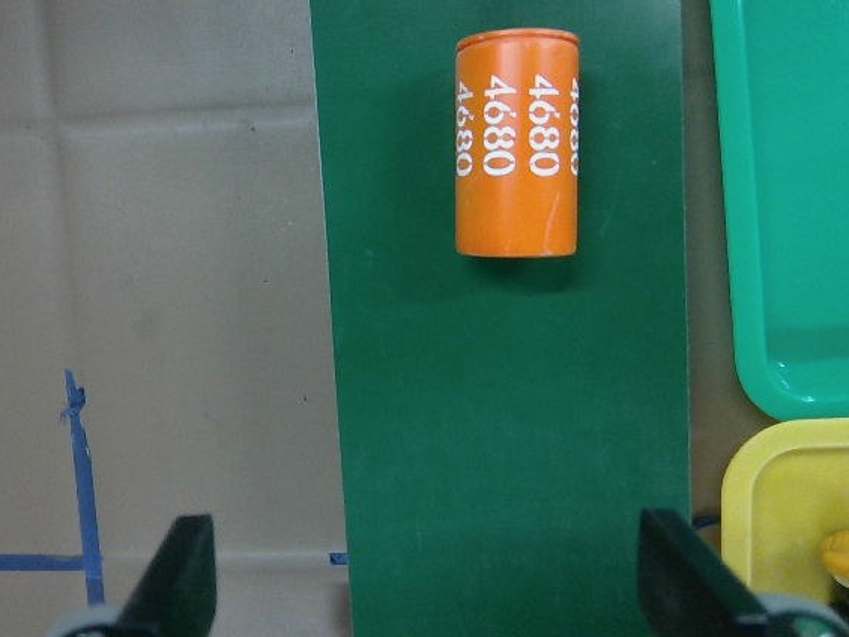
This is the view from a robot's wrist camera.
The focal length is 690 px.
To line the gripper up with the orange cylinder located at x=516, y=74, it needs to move 3.9 centimeters to the right.
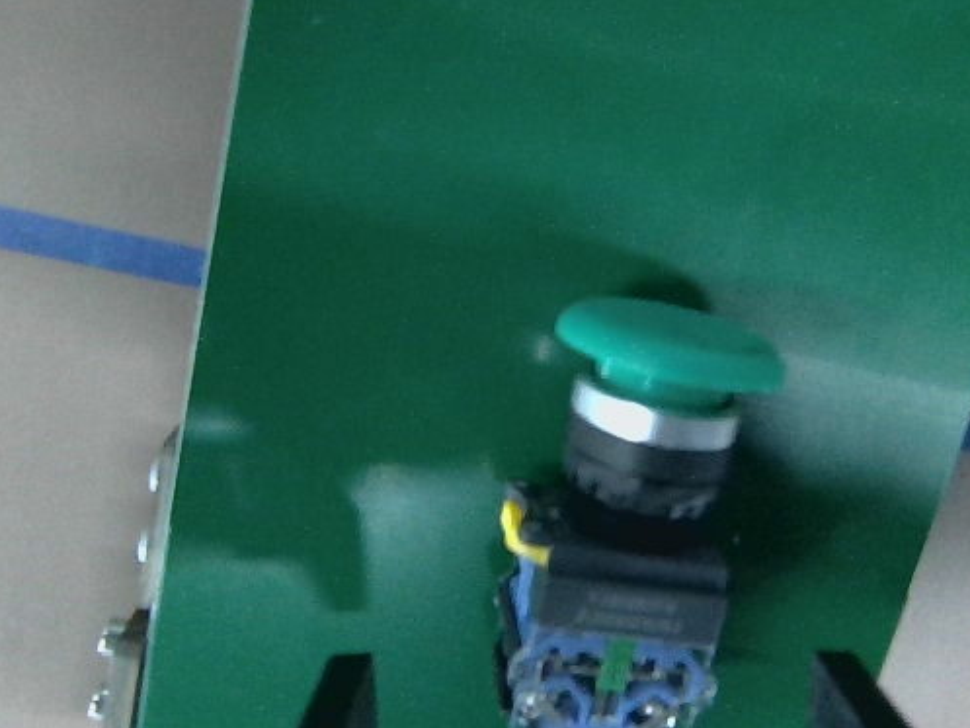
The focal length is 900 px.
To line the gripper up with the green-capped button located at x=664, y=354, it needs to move 1.1 centimeters to the right.
